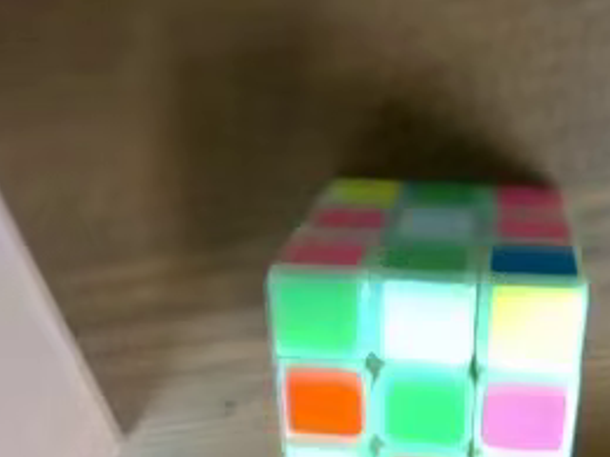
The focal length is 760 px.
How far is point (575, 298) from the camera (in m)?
0.131
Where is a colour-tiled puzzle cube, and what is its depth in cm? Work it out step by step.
Pixel: (425, 280)
Edges: (273, 350), (578, 368)
Size in pixels = √((578 - 273)² + (368 - 350)²) = 306 px
Real size ≈ 5.6 cm
Distance = focal length · real size / size in pixels = 760 · 5.6 / 306 = 13.9 cm
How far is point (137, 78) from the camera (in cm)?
18.3
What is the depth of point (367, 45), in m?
0.172
